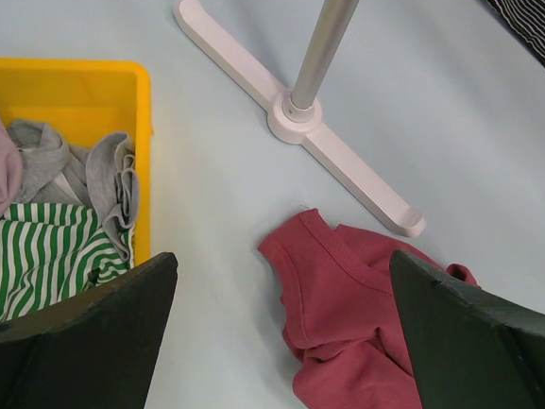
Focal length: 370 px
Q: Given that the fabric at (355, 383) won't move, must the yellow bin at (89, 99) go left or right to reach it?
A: right
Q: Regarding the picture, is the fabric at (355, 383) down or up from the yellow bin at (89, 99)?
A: down
